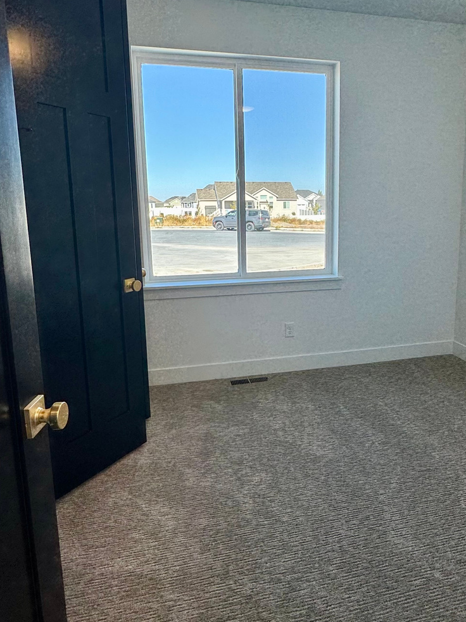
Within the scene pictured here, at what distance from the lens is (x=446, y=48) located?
3.08m

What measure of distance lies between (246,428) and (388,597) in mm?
1318

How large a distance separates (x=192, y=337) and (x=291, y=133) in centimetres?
176

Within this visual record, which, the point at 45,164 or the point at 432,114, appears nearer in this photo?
the point at 45,164

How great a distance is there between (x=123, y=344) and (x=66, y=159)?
0.97 m

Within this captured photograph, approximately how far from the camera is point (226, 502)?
208cm

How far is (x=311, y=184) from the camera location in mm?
3341

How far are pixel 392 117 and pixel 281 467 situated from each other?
8.90 feet

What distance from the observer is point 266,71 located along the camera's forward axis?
3.11 meters

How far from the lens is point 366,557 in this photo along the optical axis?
1688mm

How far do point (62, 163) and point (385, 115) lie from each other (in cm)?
248

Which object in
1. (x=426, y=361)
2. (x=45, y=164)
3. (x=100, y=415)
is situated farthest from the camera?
(x=426, y=361)

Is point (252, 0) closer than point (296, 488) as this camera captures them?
No

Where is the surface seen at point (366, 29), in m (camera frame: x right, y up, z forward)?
(1.02, 2.14, 3.00)

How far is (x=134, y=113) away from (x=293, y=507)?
8.87 ft

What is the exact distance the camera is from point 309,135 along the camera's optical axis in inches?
128

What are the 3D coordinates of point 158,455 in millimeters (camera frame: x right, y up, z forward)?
(-394, -795, 2509)

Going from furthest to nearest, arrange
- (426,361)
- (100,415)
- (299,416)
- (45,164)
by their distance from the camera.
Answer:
1. (426,361)
2. (299,416)
3. (100,415)
4. (45,164)

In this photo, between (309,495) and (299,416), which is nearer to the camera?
(309,495)

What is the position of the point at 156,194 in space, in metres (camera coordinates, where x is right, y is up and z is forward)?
(-0.56, 0.89, 3.26)

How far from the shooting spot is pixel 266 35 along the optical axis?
2.95m

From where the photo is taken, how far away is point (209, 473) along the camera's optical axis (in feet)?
7.58

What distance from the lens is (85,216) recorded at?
6.80 ft
